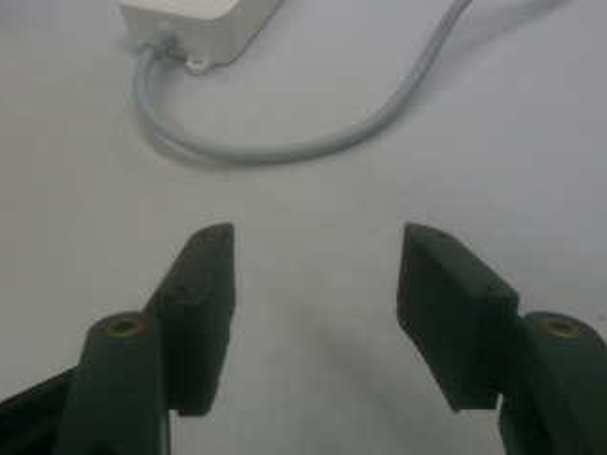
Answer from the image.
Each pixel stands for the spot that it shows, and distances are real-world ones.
What is the Euclidean distance between the spot at pixel (602,110) and the spot at pixel (55,93)? No need to be exact.
Answer: 0.28 m
What is the Euclidean distance between the spot at pixel (266,338) and the spot at pixel (456,40)? No need to be exact.
Answer: 0.20 m
What is the Euclidean distance between the spot at pixel (293,129) and the spot at pixel (520,63)? No need to be exact.
Answer: 0.13 m
